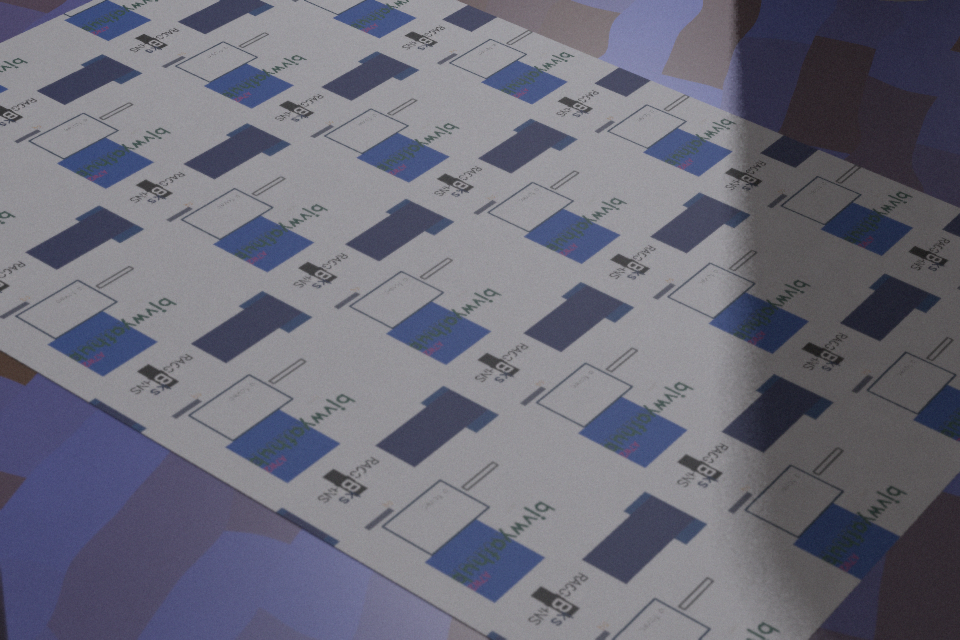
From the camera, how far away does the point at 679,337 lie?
0.485 meters

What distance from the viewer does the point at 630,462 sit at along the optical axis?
0.447 m

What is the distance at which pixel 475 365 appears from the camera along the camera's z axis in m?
0.471

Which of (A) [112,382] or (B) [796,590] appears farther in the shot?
(A) [112,382]

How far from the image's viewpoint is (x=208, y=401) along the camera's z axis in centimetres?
45.4

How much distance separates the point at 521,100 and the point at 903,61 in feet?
0.396

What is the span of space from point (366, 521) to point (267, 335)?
2.69 inches

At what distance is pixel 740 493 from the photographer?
441mm

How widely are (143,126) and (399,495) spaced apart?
0.163m

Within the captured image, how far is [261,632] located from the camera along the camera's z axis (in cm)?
39.8

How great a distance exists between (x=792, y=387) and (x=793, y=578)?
0.065 meters

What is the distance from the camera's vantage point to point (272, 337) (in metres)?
0.475

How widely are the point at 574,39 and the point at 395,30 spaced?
53 mm

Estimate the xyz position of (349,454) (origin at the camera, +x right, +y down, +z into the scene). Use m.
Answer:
(-0.029, 0.029, 0.443)

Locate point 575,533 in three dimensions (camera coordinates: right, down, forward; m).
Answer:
(0.020, 0.045, 0.427)

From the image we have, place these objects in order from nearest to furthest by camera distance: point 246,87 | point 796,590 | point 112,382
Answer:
1. point 796,590
2. point 112,382
3. point 246,87

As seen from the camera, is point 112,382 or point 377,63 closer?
point 112,382

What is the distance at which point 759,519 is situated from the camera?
0.434m

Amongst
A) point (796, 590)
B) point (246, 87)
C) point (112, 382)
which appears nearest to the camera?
point (796, 590)

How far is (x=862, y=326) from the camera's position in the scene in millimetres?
494

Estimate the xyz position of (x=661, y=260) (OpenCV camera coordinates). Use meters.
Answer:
(0.046, -0.015, 0.511)

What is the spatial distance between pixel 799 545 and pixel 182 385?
142mm
